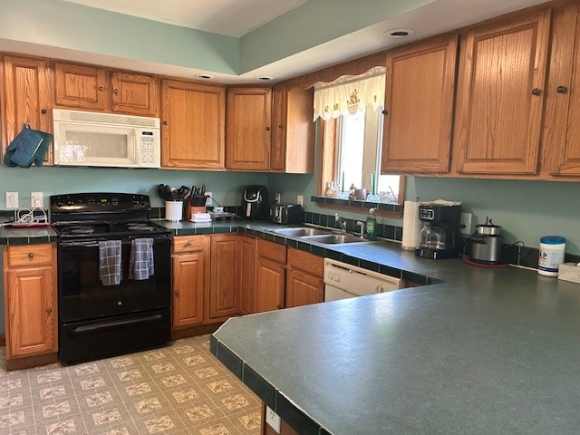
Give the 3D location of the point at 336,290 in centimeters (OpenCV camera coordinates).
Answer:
(28, 44, 259)

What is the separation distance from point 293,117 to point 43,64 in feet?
6.23

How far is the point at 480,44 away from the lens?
2.13 m

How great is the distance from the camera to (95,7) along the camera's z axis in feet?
9.52

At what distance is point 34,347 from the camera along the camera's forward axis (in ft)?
9.46

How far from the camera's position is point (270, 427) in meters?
1.18

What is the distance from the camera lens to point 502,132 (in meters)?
2.05

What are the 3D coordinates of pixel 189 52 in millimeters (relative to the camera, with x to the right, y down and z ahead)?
(-756, -1249, 3262)

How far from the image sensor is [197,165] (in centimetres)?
375

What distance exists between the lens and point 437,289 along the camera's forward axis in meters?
1.80

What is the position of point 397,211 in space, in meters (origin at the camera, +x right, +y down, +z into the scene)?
(0.74, -0.04, 2.99)

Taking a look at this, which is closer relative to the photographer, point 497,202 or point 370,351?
point 370,351

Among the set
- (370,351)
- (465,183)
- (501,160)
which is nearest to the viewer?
(370,351)

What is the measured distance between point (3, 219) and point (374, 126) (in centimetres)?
289

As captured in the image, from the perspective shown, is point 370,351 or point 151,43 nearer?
point 370,351

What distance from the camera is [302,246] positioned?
2893 millimetres

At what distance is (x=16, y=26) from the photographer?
2668mm

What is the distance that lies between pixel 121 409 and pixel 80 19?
246 centimetres

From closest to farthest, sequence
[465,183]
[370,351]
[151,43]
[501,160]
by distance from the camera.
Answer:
1. [370,351]
2. [501,160]
3. [465,183]
4. [151,43]

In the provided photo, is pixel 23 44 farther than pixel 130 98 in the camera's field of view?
No

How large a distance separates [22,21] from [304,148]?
7.18 ft

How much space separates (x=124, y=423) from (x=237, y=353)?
5.10 ft

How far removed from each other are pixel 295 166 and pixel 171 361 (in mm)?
1848
